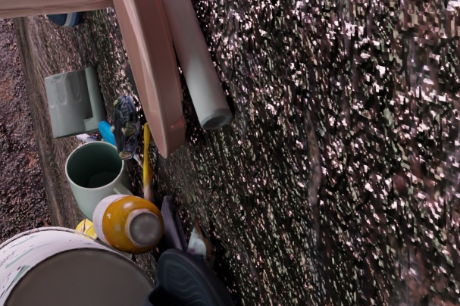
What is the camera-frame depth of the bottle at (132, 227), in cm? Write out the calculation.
Opposite edges: (92, 223), (163, 223)
Actual size across the view ~ 8.4 cm
Apparent size = 163 - 92 = 71 px
Focal length ~ 700 px
Distance = focal length * actual size / apparent size = 700 * 8.4 / 71 = 82.8 cm
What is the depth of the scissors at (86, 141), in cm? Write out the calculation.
Opposite edges: (86, 133), (86, 231)
Actual size across the view ~ 17.3 cm
Apparent size = 231 - 133 = 98 px
Distance = focal length * actual size / apparent size = 700 * 17.3 / 98 = 123.6 cm
